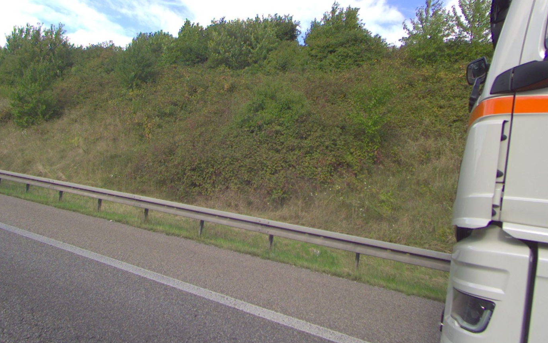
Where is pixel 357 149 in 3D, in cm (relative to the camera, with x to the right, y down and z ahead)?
(302, -76, 1465)

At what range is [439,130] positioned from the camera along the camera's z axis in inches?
644

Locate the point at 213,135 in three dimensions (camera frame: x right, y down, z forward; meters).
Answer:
(-2.59, -1.49, 16.61)

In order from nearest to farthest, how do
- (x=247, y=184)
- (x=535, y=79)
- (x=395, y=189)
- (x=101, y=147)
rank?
(x=535, y=79) → (x=395, y=189) → (x=247, y=184) → (x=101, y=147)

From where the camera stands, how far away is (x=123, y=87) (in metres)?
29.0

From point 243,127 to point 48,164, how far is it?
11011 millimetres

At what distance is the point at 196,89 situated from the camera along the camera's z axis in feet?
80.4

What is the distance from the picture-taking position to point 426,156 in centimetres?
1488

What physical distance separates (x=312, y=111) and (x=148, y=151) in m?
8.06

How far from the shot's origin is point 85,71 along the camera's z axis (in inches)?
1333

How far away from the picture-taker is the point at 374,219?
467 inches

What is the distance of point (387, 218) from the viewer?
1161cm

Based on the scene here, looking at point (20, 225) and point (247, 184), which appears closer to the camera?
point (20, 225)

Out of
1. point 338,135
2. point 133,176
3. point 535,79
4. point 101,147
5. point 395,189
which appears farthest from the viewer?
point 101,147

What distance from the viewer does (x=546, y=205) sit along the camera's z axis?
1933 millimetres

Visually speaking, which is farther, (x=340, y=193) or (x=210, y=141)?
(x=210, y=141)

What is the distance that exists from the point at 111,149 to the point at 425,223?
15.7m

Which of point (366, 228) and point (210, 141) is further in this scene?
point (210, 141)

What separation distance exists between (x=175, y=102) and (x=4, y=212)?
14910mm

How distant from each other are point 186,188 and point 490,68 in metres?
13.2

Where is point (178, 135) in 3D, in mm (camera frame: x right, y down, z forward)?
(-4943, -1803, 19872)

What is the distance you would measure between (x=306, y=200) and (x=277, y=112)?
14.2ft

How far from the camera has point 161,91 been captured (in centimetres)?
2535
